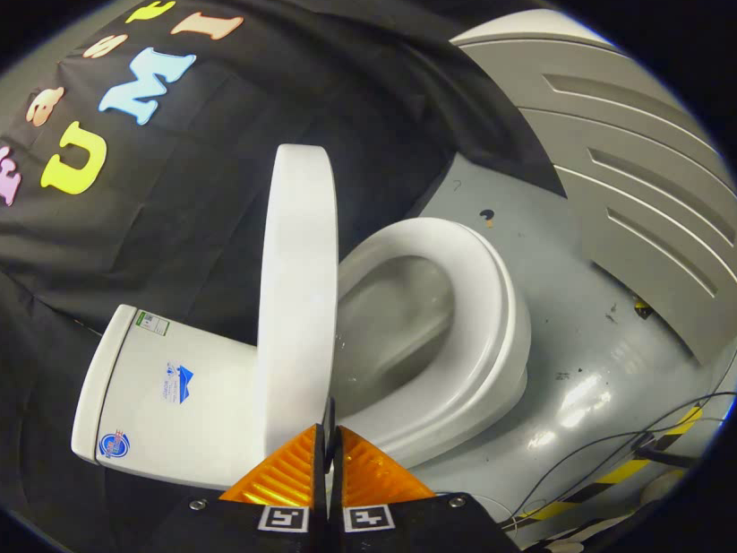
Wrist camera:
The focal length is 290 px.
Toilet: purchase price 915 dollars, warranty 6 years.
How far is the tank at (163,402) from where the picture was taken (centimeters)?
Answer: 35.2
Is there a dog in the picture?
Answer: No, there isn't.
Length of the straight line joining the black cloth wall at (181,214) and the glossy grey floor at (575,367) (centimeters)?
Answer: 128.7
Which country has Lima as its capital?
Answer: Lima is the capital of Peru.
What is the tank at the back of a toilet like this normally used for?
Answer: It holds the water used to flush the bowl.
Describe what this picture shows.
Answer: A white toilet with its lid raised stands on a grey floor in front of black fabric with colourful letters, seen above a gripper with orange fingers.
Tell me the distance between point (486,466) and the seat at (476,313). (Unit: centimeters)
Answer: 45.0
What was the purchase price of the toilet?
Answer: The toilet cost 915 dollars.
